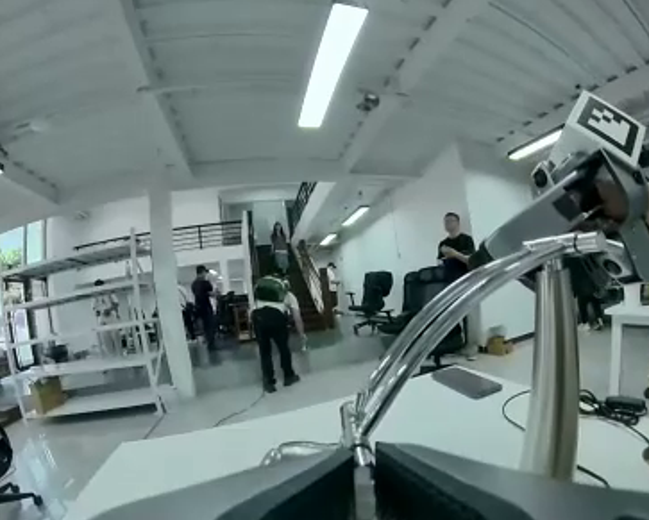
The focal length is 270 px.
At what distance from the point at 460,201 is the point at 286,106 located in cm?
227.2

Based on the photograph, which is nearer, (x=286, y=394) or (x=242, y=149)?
(x=286, y=394)

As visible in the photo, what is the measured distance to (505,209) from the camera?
10.431 feet

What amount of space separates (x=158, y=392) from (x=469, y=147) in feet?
15.267

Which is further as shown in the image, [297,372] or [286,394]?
[297,372]

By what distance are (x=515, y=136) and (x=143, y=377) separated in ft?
19.624

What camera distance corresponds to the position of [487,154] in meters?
3.254

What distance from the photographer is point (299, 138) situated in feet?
10.218

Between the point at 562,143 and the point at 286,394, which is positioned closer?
the point at 562,143

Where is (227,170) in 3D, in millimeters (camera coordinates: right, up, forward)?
(-1199, 1126, 3347)

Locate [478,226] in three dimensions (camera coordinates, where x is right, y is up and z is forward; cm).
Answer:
(187.0, 47.9, 304.0)

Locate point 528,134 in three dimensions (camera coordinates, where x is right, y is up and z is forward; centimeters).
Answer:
(251.6, 174.0, 283.8)

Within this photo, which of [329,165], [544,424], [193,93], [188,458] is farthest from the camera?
[329,165]

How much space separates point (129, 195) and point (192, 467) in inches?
142.52

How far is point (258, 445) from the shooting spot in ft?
1.274

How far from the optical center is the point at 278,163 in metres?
3.510

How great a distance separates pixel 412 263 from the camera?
4211 mm

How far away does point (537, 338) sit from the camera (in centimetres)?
12.7

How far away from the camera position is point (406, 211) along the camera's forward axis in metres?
4.261

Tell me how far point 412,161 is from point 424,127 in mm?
863

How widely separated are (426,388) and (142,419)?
9.987 ft

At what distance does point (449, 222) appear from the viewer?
3.020 metres

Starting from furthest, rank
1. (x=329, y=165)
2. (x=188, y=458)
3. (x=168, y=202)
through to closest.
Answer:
(x=329, y=165) > (x=168, y=202) > (x=188, y=458)
